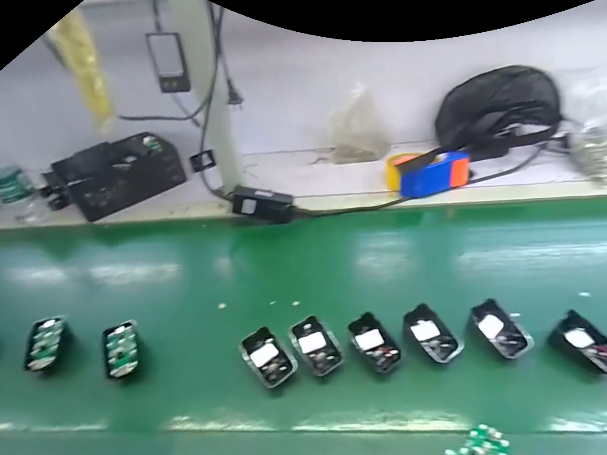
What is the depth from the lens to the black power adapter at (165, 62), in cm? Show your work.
Opposite edges: (161, 32), (176, 93)
Real span across the line of sight ≈ 9.7 cm
Apparent span = √((176 - 161)² + (93 - 32)²) = 63 px
Focal length ≈ 330 px
Distance from the camera = focal length × real span / apparent span = 330 × 9.7 / 63 = 50.8 cm
